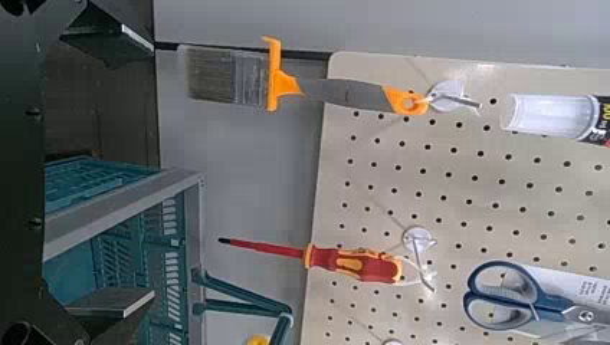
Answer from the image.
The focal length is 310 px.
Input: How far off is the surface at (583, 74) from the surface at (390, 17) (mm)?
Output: 204
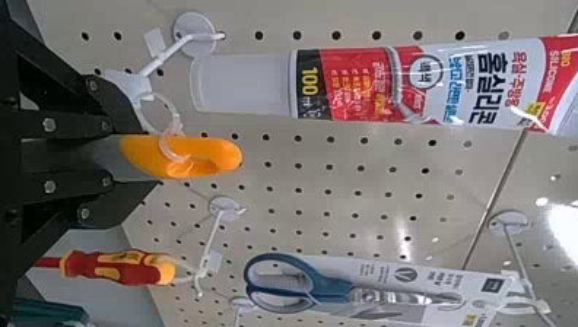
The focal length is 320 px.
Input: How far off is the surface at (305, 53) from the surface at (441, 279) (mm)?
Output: 197
